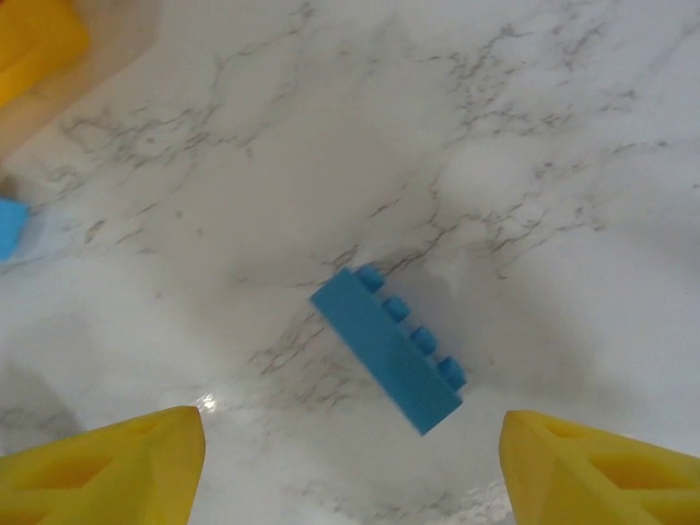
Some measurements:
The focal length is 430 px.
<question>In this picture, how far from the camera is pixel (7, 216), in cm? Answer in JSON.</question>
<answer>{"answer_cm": 21.2}</answer>
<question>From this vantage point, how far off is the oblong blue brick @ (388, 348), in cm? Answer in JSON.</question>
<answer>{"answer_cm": 15.3}</answer>
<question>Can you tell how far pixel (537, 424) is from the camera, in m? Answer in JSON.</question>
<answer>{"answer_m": 0.081}</answer>
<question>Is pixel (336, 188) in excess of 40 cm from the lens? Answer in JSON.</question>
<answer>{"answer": false}</answer>
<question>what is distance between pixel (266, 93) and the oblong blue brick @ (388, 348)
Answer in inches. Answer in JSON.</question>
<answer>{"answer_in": 5.2}</answer>
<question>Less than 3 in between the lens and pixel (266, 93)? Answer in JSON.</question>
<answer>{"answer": false}</answer>
